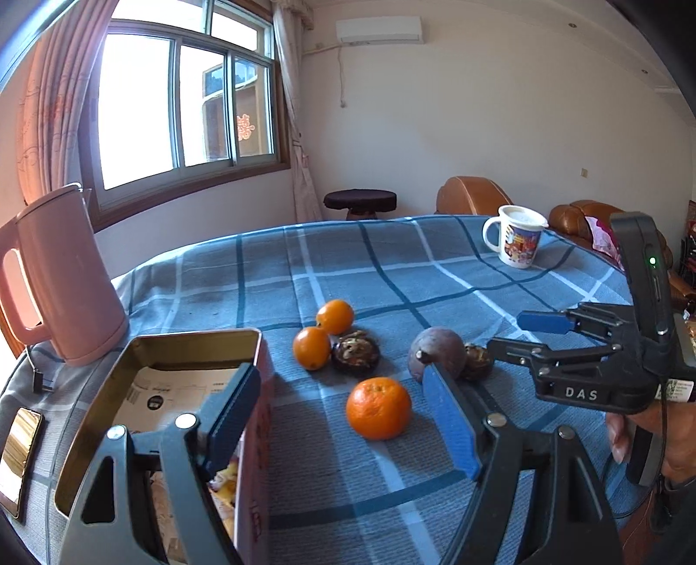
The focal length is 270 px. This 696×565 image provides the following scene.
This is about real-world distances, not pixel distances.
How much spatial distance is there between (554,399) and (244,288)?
14.67 inches

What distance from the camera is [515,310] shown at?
29.6 centimetres

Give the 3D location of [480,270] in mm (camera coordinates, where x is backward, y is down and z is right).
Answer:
(-408, -47, 238)

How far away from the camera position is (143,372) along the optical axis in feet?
0.71

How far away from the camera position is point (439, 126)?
6.279 ft

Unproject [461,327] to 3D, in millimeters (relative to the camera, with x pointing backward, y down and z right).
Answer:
(-283, 34, 140)

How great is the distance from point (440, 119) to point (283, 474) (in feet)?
8.59

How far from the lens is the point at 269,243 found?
41.2 cm

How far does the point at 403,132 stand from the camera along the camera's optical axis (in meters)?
2.04

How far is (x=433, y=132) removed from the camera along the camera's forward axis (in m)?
1.96

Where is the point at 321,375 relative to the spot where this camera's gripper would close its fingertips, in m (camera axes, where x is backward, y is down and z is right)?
(-0.100, 0.035, -0.016)

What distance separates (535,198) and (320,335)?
9.069 ft

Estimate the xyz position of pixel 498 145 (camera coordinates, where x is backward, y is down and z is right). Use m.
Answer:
(-1.833, -1.396, 1.453)

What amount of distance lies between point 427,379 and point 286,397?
14.0 centimetres

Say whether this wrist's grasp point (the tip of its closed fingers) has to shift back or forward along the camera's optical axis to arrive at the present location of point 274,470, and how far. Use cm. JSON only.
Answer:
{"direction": "forward", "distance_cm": 2.3}

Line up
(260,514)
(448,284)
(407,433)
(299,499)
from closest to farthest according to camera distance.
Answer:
(260,514), (299,499), (407,433), (448,284)

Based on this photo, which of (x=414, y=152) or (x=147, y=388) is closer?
(x=147, y=388)

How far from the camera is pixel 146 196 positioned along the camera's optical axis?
91.5 cm

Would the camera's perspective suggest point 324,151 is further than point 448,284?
Yes

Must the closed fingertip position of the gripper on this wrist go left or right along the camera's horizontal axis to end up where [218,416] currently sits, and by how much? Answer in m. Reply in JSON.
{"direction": "left", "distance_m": 0.041}

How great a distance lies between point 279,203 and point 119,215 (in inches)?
57.61

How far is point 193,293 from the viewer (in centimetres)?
35.1

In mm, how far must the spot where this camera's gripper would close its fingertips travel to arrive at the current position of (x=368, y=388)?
59

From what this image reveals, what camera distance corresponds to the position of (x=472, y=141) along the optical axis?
1893 mm

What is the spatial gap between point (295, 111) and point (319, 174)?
2.277 ft

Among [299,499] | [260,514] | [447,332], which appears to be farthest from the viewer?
[447,332]

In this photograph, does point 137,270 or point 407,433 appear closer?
point 407,433
